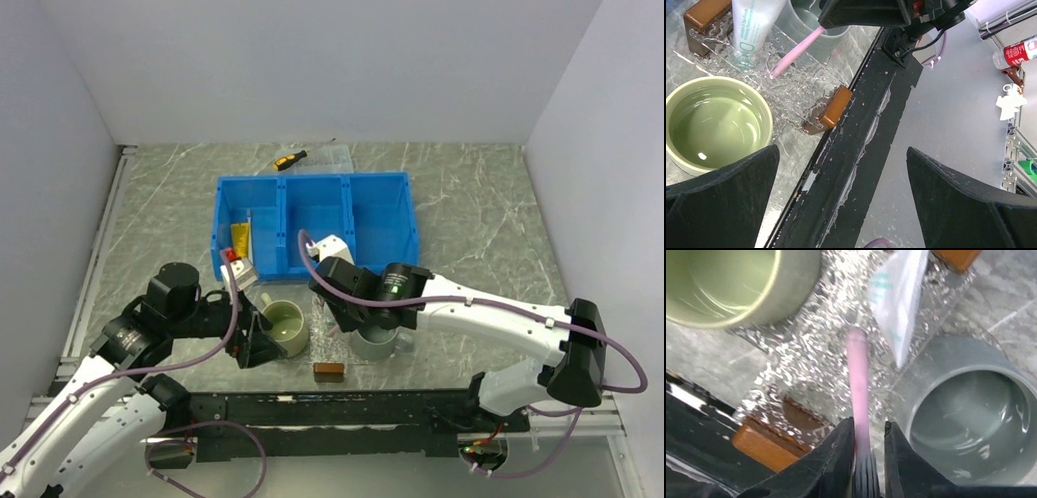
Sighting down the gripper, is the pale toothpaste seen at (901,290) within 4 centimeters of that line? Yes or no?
No

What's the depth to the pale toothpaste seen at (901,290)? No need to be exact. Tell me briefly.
13 centimeters or so.

